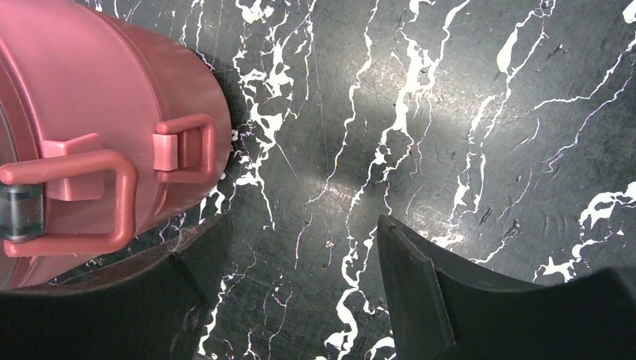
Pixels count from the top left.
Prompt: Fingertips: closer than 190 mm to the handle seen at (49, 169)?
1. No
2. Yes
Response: 2

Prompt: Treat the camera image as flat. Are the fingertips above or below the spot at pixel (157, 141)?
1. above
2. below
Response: 2

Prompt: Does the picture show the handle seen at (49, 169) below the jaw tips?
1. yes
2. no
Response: 2

